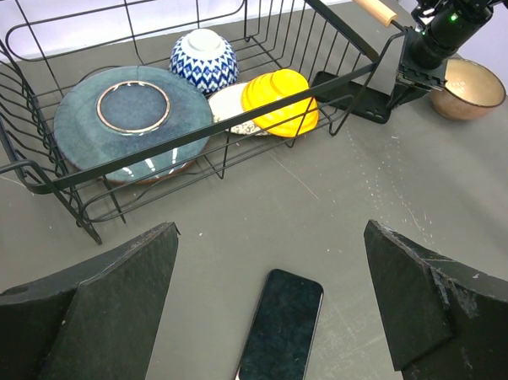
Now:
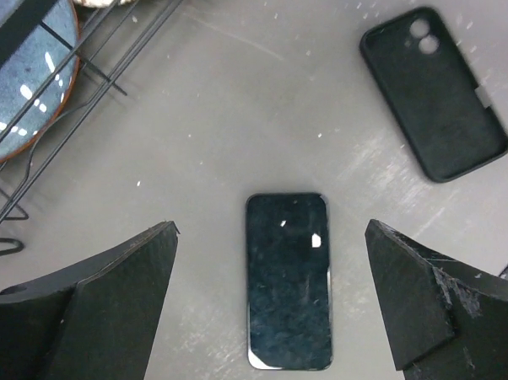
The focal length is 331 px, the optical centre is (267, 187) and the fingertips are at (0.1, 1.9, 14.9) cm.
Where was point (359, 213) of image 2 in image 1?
[341, 309]
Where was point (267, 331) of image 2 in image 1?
[254, 370]
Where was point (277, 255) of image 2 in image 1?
[279, 315]
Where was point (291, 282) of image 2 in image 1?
[283, 338]
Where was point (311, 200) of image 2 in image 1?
[313, 286]
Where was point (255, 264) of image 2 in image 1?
[261, 316]
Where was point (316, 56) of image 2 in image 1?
[338, 205]
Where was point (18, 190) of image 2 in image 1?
[126, 206]
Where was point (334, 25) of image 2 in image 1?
[354, 192]
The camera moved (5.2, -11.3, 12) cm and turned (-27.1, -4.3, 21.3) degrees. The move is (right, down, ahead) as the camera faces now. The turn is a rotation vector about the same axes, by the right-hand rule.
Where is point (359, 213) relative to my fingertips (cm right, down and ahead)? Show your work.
In image 1: (341, 309)
Lens distortion: small
Corrected for the turn = (341, 309) rotated by (27.1, 4.3, -21.3) degrees = (374, 112)
Parallax in y = 112 - 213 = -101 px
Pixels from centre = 112 - 187 = -75 px
Depth = (focal length * move down - pixels from centre * move ahead) / parallax = (331 * (-11.3) - (-75) * 12) / (-101) = (-3740.3 - (-900)) / (-101) = -2840.3 / (-101) = 28.1 cm
Right of the camera = (x - centre x) * depth / focal length = (359 - 267) * 28.1 / 331 = 7.8 cm
Down from the camera = (y - centre y) * depth / focal length = (213 - 187) * 28.1 / 331 = 2.2 cm
From the fingertips = (right, down, depth) - fingertips = (7.8, 2.2, 28.1) - (0.1, 1.9, 14.9) = (7.7, 0.3, 13.2) cm
Is that point where the fingertips would close? no
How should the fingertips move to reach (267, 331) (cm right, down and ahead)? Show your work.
In image 1: (254, 370)
Lens distortion: small
Corrected for the turn = (254, 370) rotated by (27.1, 4.3, -21.3) degrees = (311, 190)
Parallax in y = 190 - 331 = -141 px
Pixels from centre = 190 - 187 = 3 px
Depth = (focal length * move down - pixels from centre * move ahead) / parallax = (331 * (-11.3) - 3 * 12) / (-141) = (-3740.3 - 36) / (-141) = -3776.3 / (-141) = 26.8 cm
Right of the camera = (x - centre x) * depth / focal length = (267 - 267) * 26.8 / 331 = 0.0 cm
Down from the camera = (y - centre y) * depth / focal length = (331 - 187) * 26.8 / 331 = 11.7 cm
From the fingertips = (right, down, depth) - fingertips = (0.0, 11.7, 26.8) - (0.1, 1.9, 14.9) = (-0.1, 9.8, 11.9) cm
Is that point where the fingertips would close? no
